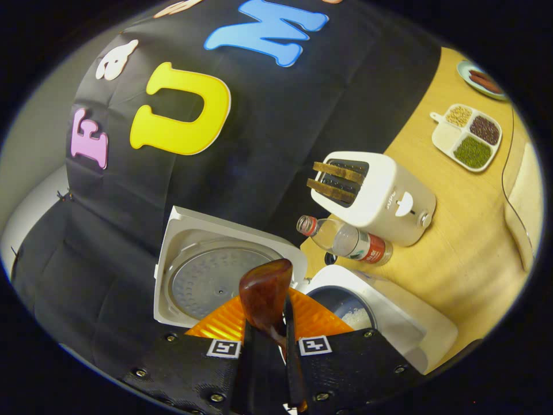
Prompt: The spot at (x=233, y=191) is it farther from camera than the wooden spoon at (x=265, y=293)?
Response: yes

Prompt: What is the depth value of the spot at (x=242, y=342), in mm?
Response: ~68mm

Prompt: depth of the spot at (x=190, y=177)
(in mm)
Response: ~546mm

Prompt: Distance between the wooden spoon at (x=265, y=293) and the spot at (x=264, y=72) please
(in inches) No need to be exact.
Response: ~21in

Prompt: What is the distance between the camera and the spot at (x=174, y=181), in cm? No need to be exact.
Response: ~55cm

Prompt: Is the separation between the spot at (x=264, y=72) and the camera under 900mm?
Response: yes

